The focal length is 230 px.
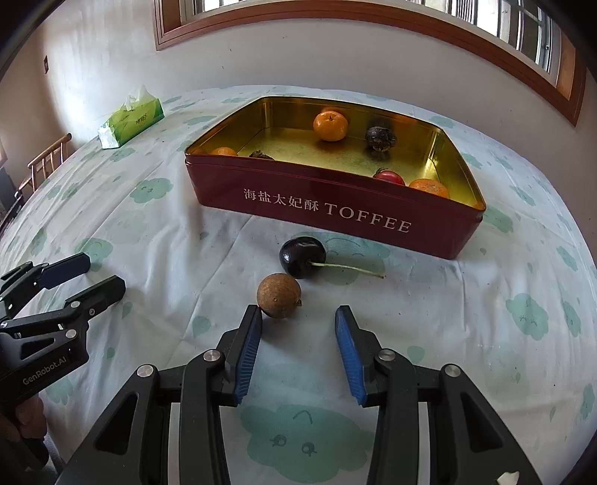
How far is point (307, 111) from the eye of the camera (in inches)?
10.15

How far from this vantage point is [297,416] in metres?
0.094

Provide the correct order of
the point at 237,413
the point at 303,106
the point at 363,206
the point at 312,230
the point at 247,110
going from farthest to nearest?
the point at 303,106 → the point at 247,110 → the point at 312,230 → the point at 363,206 → the point at 237,413

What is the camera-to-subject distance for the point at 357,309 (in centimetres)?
13.0

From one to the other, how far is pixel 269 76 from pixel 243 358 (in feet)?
2.537

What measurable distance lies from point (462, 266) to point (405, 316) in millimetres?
73

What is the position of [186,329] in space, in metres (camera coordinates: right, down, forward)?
(-0.066, 0.046, 0.121)

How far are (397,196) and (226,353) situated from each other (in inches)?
4.92

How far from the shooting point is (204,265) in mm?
149

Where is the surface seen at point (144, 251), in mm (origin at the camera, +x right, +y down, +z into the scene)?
(-124, -2, 157)

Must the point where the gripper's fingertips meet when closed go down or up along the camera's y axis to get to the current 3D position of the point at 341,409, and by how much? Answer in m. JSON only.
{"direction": "down", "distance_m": 0.043}

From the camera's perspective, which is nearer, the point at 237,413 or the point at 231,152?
the point at 237,413

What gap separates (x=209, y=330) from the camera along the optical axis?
121mm

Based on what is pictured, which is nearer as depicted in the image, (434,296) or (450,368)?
(450,368)

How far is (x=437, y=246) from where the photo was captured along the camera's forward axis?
0.147 meters

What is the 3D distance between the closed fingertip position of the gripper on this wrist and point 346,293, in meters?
0.032

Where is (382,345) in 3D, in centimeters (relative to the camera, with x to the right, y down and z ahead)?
(4.8, 5.2, 11.6)

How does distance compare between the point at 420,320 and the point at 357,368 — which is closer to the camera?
the point at 357,368

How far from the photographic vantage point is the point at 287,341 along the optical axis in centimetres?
11.9

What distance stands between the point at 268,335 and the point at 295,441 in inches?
2.40

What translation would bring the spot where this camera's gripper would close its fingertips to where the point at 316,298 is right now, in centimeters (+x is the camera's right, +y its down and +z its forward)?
(1.0, -1.0, 0.6)

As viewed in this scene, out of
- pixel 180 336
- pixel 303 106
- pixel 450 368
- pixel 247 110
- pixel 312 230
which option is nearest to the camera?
pixel 450 368

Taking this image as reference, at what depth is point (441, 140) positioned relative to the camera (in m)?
0.210

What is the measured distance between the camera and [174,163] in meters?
0.240

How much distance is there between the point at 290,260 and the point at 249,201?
6.6cm

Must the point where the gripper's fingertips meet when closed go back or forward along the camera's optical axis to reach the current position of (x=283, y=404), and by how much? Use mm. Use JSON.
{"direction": "back", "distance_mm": 31}

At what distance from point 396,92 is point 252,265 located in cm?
64.3
